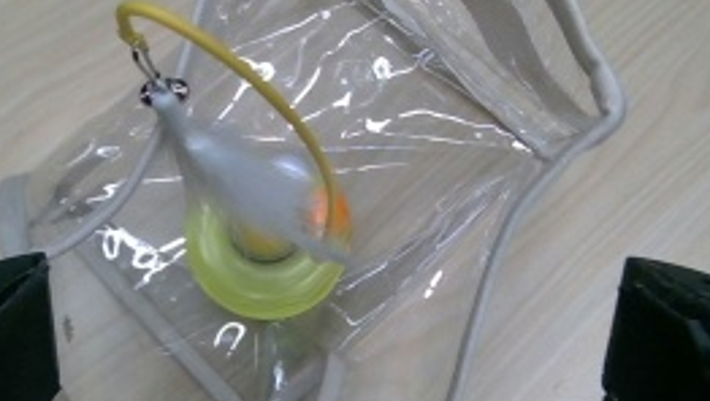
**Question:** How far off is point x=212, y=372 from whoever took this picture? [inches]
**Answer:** That's 12.5 inches.

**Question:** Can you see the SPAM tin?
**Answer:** no

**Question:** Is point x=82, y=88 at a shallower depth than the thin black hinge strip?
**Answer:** I can't find the thin black hinge strip in this picture.

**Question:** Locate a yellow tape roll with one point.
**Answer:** x=266, y=277

